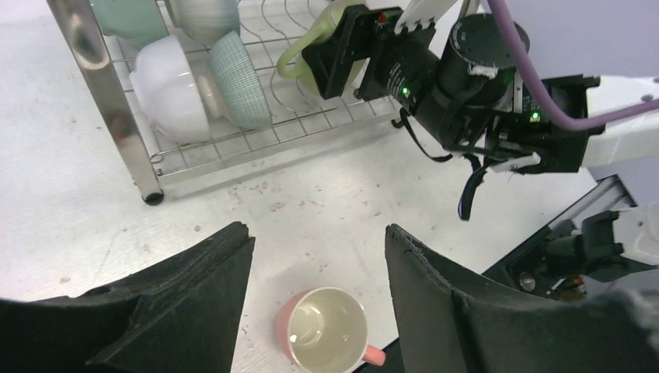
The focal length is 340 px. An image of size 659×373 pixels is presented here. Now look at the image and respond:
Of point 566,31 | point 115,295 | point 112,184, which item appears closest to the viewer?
point 115,295

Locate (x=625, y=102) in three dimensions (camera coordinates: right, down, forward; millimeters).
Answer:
(231, -68, 257)

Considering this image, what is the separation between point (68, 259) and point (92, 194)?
73mm

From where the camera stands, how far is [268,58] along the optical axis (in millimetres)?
510

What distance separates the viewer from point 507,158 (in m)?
0.290

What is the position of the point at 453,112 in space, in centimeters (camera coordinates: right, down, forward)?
(10.6, -6.6, 28.2)

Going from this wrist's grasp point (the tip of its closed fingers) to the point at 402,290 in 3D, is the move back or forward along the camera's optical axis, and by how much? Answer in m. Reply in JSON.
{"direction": "back", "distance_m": 0.038}

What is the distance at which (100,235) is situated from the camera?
1.193 ft

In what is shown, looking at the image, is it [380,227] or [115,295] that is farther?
[380,227]

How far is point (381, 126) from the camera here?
1.783 ft

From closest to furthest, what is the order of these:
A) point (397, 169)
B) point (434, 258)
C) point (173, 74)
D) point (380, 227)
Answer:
point (434, 258) → point (173, 74) → point (380, 227) → point (397, 169)

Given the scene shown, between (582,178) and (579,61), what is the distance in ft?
0.780

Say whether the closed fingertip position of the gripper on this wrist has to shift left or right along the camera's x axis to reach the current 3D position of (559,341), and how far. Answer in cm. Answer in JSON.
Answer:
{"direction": "right", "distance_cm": 3.3}

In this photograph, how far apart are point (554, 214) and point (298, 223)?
49.1cm

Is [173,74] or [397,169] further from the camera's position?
[397,169]

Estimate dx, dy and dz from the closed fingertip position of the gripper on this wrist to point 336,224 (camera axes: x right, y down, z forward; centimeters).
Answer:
(1.8, 2.9, 31.3)

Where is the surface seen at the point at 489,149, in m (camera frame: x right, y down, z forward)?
(0.143, -0.036, 0.294)

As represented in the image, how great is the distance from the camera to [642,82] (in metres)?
0.259

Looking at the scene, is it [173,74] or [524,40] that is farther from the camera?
[173,74]

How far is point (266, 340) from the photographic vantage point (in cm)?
38.7

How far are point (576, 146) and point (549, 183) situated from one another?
431 millimetres

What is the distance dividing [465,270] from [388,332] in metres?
0.387

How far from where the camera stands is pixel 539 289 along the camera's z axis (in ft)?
1.775

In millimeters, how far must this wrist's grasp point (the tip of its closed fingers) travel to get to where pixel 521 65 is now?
189

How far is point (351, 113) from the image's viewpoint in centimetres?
53.1

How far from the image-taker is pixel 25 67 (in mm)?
390
